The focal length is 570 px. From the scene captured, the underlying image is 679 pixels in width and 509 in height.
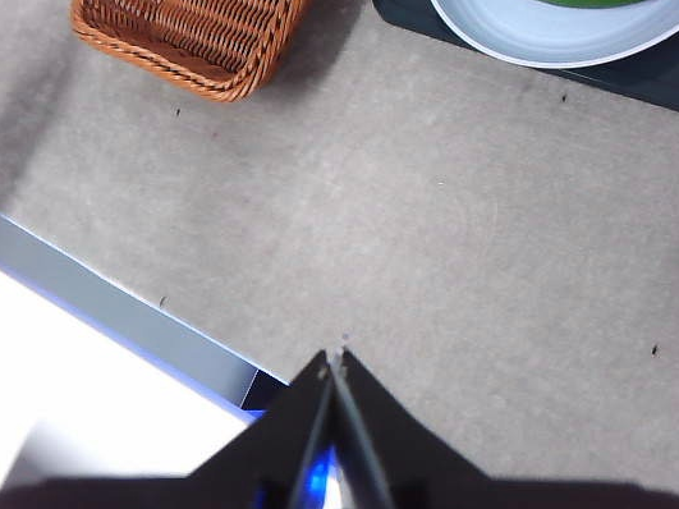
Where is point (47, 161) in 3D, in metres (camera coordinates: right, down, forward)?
(-0.269, -0.086, 0.532)

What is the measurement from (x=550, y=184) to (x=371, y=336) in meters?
0.155

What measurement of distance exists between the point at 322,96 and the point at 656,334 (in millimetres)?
278

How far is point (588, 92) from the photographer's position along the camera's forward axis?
0.375 m

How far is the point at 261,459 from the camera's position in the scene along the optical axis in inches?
3.27

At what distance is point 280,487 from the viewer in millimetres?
70

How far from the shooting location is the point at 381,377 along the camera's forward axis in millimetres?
394

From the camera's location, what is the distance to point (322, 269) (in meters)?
0.421

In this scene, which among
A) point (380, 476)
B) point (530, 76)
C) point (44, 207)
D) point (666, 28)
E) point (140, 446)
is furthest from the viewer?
point (44, 207)

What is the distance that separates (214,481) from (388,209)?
0.358 m

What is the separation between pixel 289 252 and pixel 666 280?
0.247m

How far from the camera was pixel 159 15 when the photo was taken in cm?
49.2

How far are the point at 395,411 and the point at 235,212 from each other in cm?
37.1

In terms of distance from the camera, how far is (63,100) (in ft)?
1.758

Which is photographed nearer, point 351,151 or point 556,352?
point 556,352

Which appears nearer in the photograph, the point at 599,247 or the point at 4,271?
the point at 599,247

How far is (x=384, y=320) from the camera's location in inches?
15.72

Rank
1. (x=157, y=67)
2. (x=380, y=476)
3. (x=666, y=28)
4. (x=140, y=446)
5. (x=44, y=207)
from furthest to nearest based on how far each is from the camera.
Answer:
(x=44, y=207) > (x=140, y=446) > (x=157, y=67) > (x=666, y=28) > (x=380, y=476)

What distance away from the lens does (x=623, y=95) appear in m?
0.368

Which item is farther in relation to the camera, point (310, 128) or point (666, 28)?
point (310, 128)

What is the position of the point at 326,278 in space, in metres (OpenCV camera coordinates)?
(-0.009, 0.017, 0.419)

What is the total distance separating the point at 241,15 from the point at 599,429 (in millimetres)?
393

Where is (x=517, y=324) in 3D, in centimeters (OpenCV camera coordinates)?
(11.3, 4.4, 36.8)
